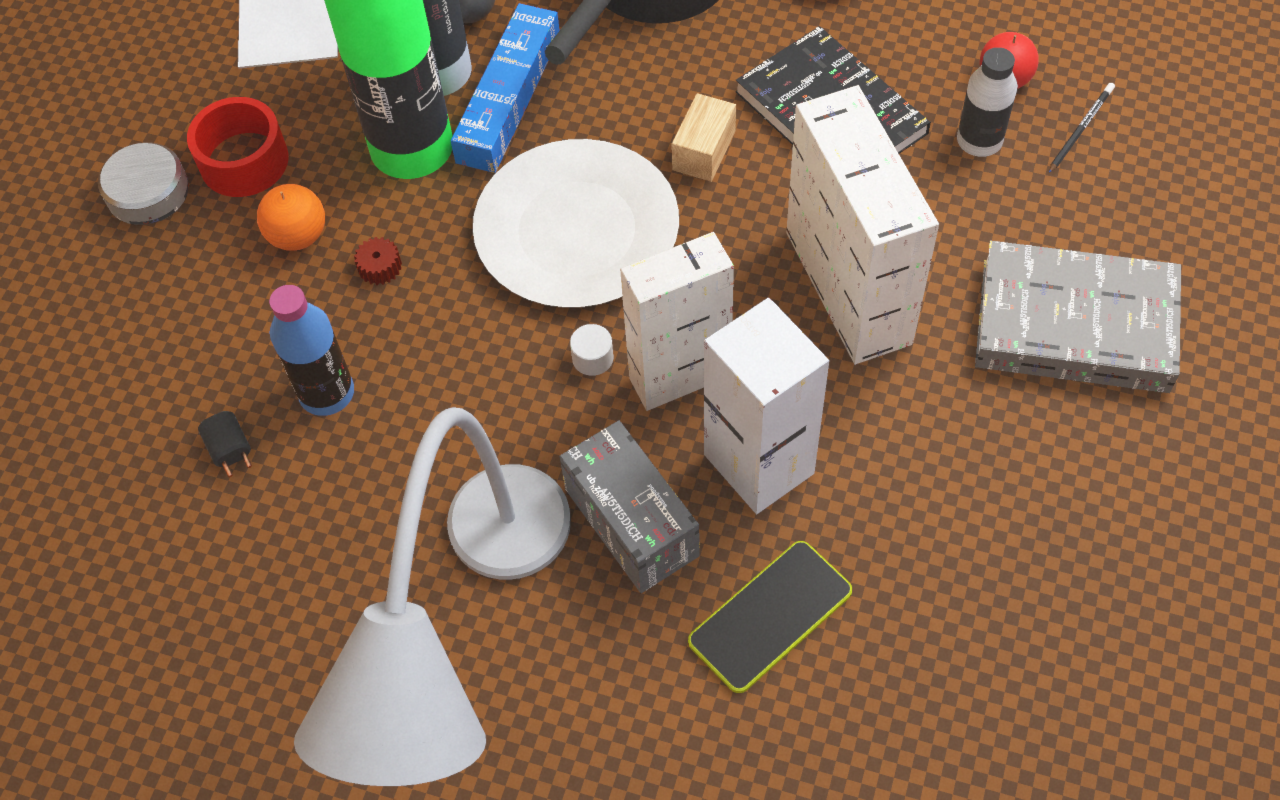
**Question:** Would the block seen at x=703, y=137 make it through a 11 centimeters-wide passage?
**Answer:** Yes.

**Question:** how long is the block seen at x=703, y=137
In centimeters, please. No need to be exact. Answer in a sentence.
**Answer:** Along its longest axis, the block seen at x=703, y=137 measures 8 centimeters.

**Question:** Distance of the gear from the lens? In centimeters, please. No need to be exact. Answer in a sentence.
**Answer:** The z-distance from the camera to the gear is 153 centimeters.

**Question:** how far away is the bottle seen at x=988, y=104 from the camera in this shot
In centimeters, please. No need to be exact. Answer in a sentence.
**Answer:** The bottle seen at x=988, y=104 lies at roughly 152 centimeters from the camera.

